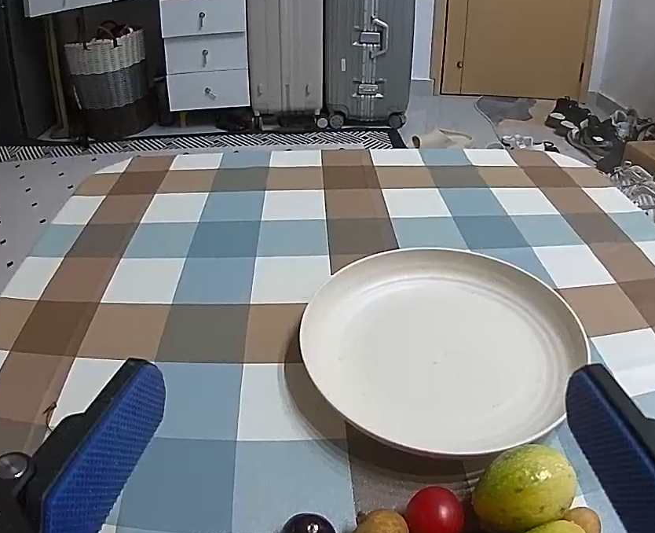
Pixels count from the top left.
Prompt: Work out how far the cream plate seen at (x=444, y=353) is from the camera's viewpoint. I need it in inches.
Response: 17.3 inches

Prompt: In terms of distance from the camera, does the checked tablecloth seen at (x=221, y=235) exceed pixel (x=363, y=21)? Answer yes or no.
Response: No

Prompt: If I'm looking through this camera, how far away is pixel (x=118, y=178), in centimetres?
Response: 75.2 centimetres

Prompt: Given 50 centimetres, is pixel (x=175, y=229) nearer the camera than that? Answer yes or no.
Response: No

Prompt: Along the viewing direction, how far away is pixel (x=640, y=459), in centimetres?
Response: 9.2 centimetres

